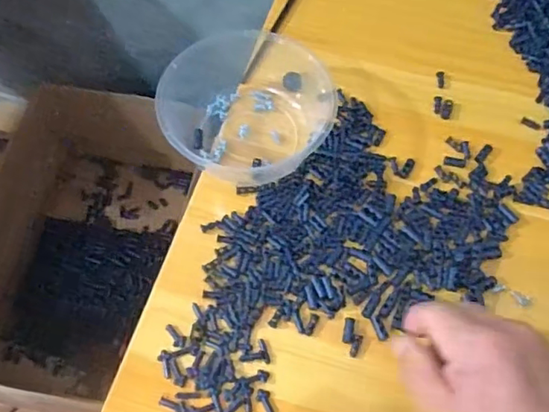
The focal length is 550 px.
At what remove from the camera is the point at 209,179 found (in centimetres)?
46.5

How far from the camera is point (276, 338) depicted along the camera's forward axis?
41.2 centimetres

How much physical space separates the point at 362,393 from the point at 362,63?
0.988 feet

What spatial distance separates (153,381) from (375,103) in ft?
1.001

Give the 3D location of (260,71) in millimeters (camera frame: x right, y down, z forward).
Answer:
(-14, -128, 526)

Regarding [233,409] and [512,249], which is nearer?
[233,409]

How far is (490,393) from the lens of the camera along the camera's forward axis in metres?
0.291

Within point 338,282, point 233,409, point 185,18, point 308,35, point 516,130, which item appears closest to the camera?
point 233,409

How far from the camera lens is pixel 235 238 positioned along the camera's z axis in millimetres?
447

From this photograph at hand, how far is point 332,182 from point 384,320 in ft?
0.401

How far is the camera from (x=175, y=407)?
1.278 ft

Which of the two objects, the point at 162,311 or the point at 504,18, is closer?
the point at 162,311

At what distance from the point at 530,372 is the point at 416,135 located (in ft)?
0.822

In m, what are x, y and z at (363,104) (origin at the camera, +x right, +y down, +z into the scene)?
(0.081, -0.092, 0.506)

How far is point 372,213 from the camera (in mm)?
456

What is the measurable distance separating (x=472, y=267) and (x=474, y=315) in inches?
4.51

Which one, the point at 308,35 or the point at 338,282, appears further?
the point at 308,35

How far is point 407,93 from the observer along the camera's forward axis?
515 millimetres

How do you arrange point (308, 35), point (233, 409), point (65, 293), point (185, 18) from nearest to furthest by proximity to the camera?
point (233, 409) < point (308, 35) < point (185, 18) < point (65, 293)

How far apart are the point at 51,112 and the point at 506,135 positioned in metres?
0.707

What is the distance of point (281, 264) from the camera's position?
1.430 ft

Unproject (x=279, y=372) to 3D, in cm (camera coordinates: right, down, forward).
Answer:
(0.4, 12.1, 40.0)

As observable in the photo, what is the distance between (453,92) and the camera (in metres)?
0.515
